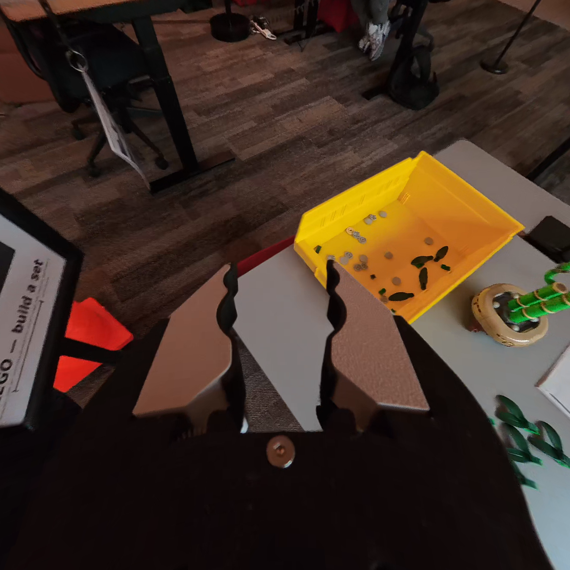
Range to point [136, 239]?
1.28m.
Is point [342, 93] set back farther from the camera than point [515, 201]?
Yes.
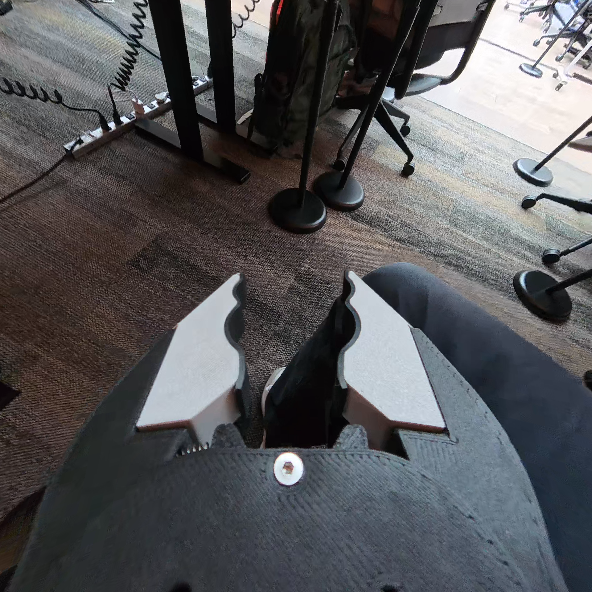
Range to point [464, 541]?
0.04m.
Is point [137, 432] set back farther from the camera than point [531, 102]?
No.
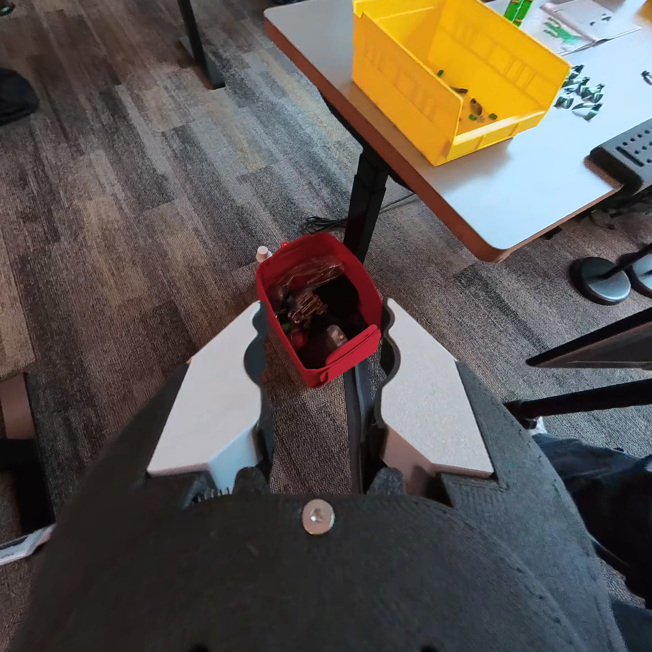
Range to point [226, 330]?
0.11m.
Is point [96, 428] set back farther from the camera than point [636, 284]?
No.
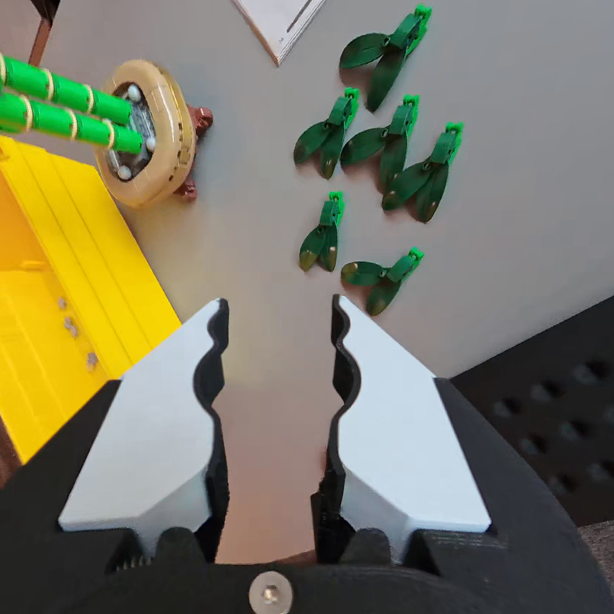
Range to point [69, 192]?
0.34m.
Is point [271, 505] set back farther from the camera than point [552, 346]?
Yes.
